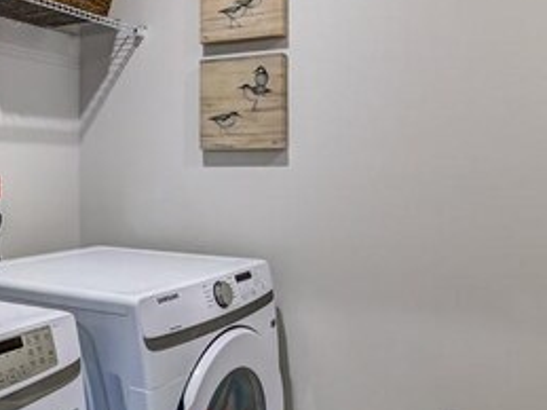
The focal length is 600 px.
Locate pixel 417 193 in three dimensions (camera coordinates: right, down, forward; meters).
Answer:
(0.42, -0.04, 1.79)

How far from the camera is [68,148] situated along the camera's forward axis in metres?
2.25

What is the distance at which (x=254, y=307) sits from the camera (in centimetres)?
170

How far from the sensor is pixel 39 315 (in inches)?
42.2

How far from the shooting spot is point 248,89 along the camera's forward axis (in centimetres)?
196

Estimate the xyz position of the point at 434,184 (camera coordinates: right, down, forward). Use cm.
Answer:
(46, -6, 177)

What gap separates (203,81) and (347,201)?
64 centimetres

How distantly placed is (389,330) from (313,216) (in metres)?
0.42

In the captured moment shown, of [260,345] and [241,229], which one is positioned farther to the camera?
[241,229]

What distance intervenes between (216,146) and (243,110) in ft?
0.51

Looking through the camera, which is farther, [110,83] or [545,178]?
[110,83]

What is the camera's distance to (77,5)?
187 centimetres

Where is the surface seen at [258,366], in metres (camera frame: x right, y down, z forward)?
(-0.04, 0.44, 1.67)

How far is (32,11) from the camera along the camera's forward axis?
189cm

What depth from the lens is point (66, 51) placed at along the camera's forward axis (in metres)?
2.22

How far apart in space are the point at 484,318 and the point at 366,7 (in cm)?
98

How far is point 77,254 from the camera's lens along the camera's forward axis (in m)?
1.93

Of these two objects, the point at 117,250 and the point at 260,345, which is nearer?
the point at 260,345

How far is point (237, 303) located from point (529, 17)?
1107 mm

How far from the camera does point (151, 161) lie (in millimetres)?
2162

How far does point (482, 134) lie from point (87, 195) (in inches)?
56.8
